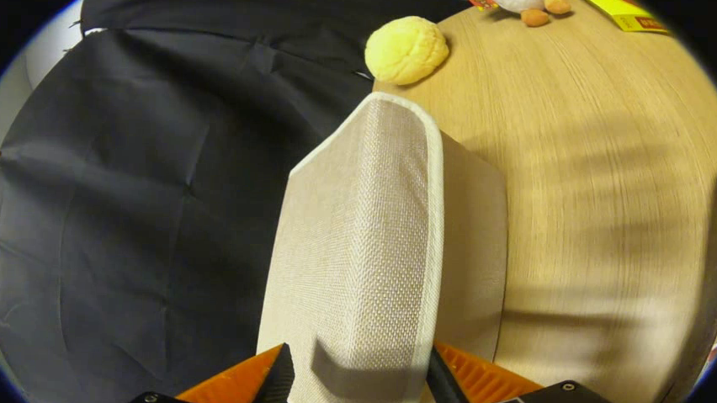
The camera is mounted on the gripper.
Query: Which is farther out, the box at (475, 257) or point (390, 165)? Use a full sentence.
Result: Comparing how far the box at (475, 257) and point (390, 165) are from the camera, the farther is the box at (475, 257).
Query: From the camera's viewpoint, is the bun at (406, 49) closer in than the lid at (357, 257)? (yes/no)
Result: no
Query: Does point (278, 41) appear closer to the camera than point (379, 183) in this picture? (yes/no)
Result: no
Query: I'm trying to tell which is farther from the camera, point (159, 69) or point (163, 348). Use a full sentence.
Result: Depth comparison of point (159, 69) and point (163, 348): the farther is point (159, 69).
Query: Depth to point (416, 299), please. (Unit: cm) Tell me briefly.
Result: In camera coordinates, point (416, 299) has a depth of 12.8 centimeters.
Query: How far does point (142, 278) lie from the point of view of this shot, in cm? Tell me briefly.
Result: The camera depth at point (142, 278) is 56.2 centimeters.
